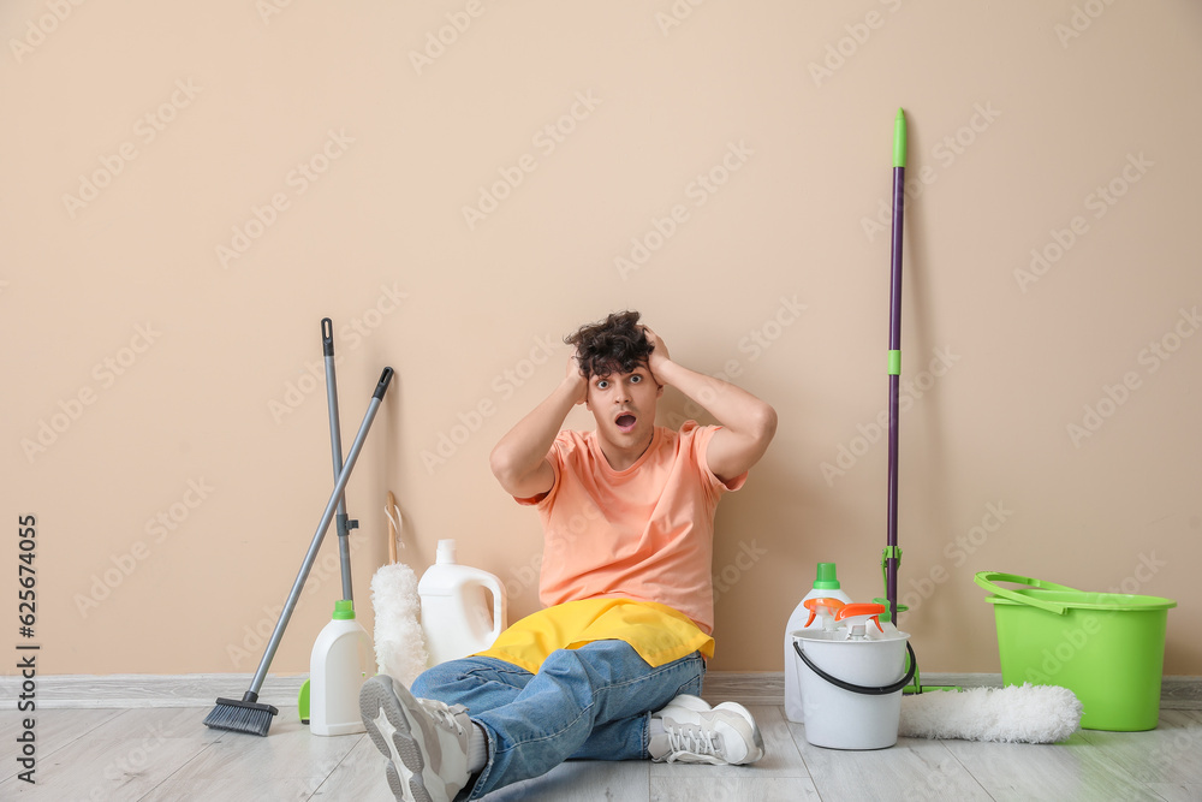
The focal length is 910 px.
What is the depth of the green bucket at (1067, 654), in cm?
167.7
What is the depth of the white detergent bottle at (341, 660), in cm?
175.4
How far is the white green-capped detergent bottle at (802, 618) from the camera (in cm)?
178.9
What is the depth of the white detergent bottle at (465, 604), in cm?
189.6
